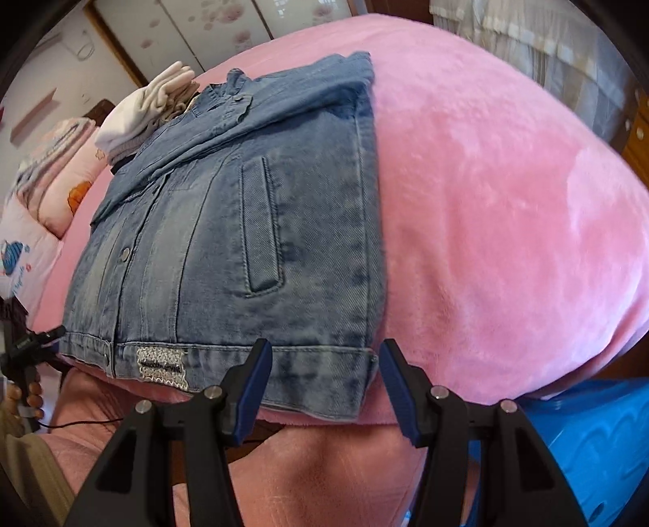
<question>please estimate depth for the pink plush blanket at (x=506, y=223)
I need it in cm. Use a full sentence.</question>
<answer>The pink plush blanket at (x=506, y=223) is at a depth of 12.1 centimetres.</answer>
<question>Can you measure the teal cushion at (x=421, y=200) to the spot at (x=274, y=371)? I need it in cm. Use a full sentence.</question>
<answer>I can't answer that: there isn't a teal cushion in the photo.</answer>
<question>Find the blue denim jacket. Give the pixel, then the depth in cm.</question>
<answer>(x=243, y=226), 17.7 centimetres</answer>
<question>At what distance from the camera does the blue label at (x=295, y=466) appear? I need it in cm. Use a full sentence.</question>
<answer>No blue label in view, so I can't say.</answer>
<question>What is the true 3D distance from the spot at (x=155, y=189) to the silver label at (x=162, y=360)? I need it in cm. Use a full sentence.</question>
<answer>Measured point to point, the spot at (x=155, y=189) and the silver label at (x=162, y=360) are 24.3 centimetres apart.</answer>
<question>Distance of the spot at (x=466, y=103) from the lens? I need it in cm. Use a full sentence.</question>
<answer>The distance from the camera to the spot at (x=466, y=103) is 17.3 centimetres.</answer>
